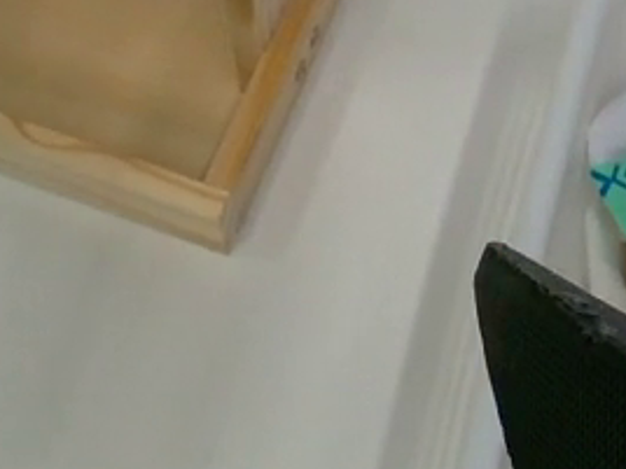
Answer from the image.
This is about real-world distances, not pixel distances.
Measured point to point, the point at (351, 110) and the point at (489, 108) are 8 cm apart.
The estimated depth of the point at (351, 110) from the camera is 53 cm.
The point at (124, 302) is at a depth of 48 cm.
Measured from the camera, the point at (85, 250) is 50 cm away.
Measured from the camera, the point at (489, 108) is 53 cm away.
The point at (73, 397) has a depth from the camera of 47 cm.
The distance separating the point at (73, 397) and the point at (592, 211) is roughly 28 cm.
